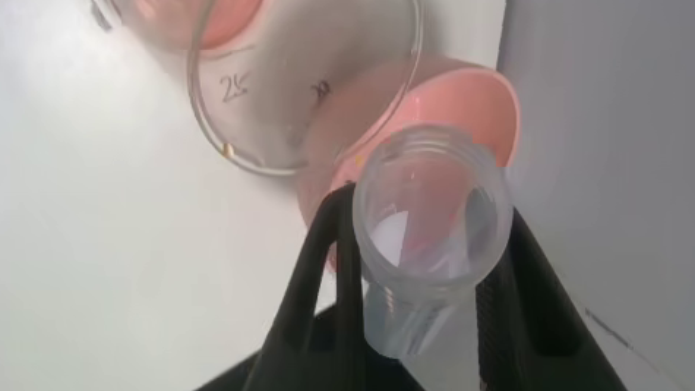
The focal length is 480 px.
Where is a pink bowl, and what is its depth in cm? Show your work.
Position in the image: (461, 94)
Endpoints: (307, 155), (515, 95)
Apparent size = √((515 − 307)² + (155 − 95)²) = 216 px
Real size ≈ 12.7 cm
Depth = focal length × real size / apparent size = 480 × 12.7 / 216 = 28.2 cm
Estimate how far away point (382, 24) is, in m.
0.280
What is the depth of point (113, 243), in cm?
25.7
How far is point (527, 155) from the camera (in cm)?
39.7
